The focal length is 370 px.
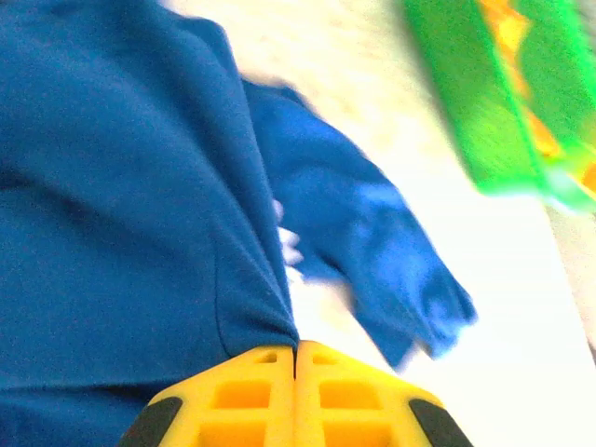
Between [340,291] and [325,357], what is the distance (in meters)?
0.264

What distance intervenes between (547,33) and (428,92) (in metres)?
0.232

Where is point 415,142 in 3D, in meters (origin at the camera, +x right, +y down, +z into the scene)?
(0.148, -0.100, 0.436)

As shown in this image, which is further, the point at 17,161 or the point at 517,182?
the point at 517,182

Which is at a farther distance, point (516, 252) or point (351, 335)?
point (516, 252)

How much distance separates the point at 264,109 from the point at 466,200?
0.301m

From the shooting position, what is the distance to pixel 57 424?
16.7cm

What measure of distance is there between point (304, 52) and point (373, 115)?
100mm

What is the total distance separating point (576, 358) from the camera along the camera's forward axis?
535mm

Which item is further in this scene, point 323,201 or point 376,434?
point 323,201

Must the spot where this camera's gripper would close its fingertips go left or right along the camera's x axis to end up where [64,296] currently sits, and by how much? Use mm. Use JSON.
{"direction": "left", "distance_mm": 107}

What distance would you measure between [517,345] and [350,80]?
1.281ft

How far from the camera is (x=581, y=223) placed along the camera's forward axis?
0.582 metres

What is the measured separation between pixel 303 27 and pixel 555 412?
575mm

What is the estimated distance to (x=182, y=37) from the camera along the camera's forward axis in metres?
0.206

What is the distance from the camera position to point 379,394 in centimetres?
6.8

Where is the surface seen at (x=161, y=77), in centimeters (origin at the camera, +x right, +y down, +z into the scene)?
(-7.1, -8.1, 19.8)

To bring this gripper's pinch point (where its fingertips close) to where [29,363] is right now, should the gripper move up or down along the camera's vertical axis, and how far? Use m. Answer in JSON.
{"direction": "down", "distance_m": 0.027}

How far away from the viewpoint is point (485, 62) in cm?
39.2

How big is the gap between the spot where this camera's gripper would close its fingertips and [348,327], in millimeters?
256

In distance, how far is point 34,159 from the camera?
180 mm

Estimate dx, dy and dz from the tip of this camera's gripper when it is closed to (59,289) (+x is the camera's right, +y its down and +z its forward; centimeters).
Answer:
(-11.0, -0.5, 7.7)

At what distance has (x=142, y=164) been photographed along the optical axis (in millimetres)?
173

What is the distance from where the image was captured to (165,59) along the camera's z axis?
201 mm

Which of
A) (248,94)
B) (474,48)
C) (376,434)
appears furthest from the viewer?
(474,48)

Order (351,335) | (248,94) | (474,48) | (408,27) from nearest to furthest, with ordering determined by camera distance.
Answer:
(248,94)
(351,335)
(474,48)
(408,27)

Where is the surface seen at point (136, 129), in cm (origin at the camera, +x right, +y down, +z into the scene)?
(-7.5, -4.7, 17.6)
